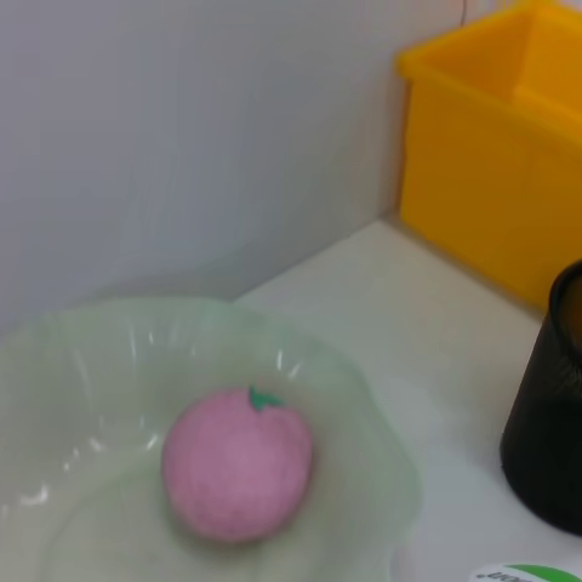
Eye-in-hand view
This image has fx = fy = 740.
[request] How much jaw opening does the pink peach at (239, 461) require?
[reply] approx. 2.5 inches
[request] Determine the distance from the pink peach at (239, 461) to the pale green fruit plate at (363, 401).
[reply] approx. 2.5 inches
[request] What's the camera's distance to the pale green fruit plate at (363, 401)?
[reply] approx. 13.0 inches
